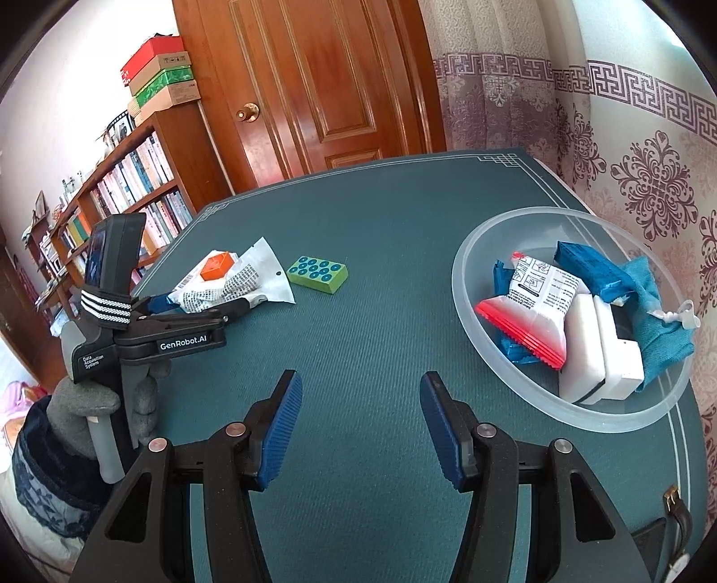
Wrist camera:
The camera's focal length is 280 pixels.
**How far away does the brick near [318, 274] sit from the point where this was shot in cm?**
26.4

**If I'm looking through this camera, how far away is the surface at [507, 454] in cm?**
6.1

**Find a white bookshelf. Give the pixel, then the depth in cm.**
Not in frame.

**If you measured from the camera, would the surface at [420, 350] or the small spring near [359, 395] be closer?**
No small spring in this image.

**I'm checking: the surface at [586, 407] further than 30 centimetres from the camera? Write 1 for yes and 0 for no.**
0

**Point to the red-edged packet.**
[533, 310]

